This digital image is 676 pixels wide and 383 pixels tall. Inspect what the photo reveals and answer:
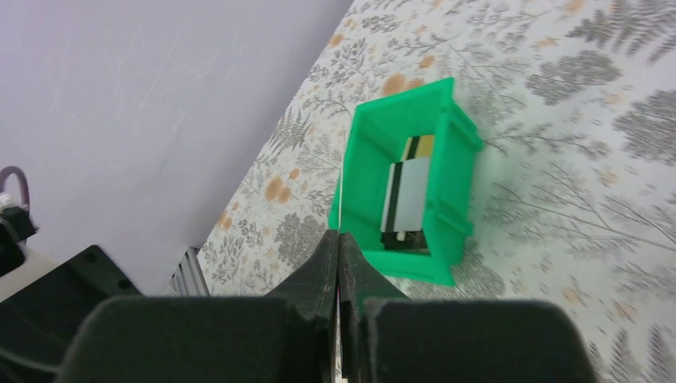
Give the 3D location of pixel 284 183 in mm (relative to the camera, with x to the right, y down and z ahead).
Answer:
(-97, -21, 587)

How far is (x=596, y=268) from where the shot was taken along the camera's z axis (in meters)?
0.253

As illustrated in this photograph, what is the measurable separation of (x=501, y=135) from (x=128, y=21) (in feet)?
1.883

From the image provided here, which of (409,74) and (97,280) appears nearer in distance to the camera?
(97,280)

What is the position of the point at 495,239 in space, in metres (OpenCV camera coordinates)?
(0.139, 0.040, 0.311)

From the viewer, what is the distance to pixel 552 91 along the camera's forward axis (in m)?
0.324

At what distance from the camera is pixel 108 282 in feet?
0.802

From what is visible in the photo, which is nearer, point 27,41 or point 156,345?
point 156,345

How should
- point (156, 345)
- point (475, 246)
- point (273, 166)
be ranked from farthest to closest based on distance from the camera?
point (273, 166)
point (475, 246)
point (156, 345)

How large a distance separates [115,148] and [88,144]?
0.039 metres

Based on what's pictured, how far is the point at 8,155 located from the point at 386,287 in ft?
2.302

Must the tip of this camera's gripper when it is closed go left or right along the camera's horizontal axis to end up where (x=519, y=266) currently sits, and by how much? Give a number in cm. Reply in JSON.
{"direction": "right", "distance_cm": 15.1}

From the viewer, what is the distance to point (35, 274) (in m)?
0.234

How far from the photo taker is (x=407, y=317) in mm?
32

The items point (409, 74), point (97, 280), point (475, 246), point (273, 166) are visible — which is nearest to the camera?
point (97, 280)

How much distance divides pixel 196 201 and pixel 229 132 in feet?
0.534

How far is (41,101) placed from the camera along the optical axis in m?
0.527

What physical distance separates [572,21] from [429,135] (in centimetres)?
17.3

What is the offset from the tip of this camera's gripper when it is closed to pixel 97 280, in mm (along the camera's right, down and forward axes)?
(-172, 42, 93)

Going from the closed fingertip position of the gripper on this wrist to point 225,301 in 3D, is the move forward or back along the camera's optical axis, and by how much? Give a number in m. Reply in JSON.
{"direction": "back", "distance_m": 0.116}

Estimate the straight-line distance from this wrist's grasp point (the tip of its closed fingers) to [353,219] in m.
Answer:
0.216

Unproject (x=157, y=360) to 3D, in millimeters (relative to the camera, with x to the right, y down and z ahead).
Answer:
(-16, 14, 30)

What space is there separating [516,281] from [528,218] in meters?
0.056

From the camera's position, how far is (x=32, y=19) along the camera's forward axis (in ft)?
1.588

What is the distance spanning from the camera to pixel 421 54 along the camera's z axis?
468 millimetres

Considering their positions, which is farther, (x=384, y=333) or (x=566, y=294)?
(x=566, y=294)

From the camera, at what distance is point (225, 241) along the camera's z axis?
64.9cm
